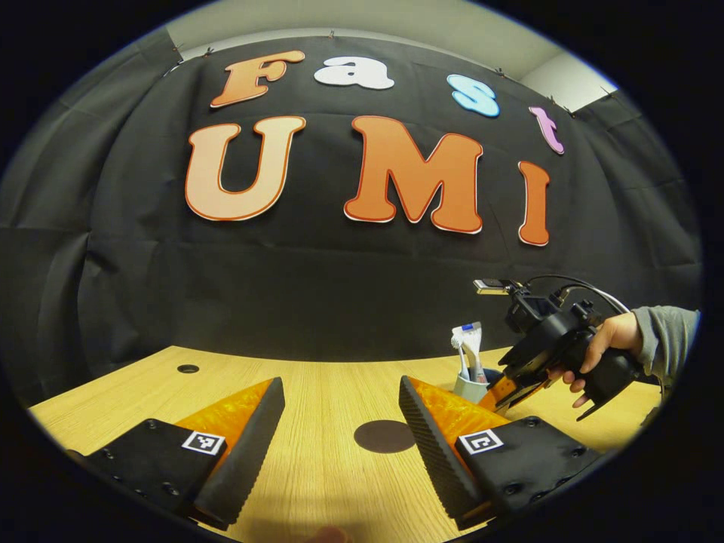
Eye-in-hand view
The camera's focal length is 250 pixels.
Which one's further back, the surface at (253, 224) or the surface at (393, 452)?
1) the surface at (393, 452)
2) the surface at (253, 224)

2

For this image, is the camera closer to the surface at (186, 219) or not, when compared with the surface at (342, 365)?
1) No
2) Yes

2

How far is the surface at (262, 124) from me, looking through this camera?
1) 262 millimeters
2) 445 millimeters

2

In this photo, does the surface at (149, 176) lie less than 790 millimeters from the point the shot was taken from?
1) No
2) Yes

2

is the camera less than 300 millimeters away from the surface at (264, 366)
1) Yes
2) No

2

I want to know how far the surface at (253, 224) is from the surface at (262, 124).
1) 289 millimeters
2) 1031 millimeters
3) 153 millimeters
4) 546 millimeters

1

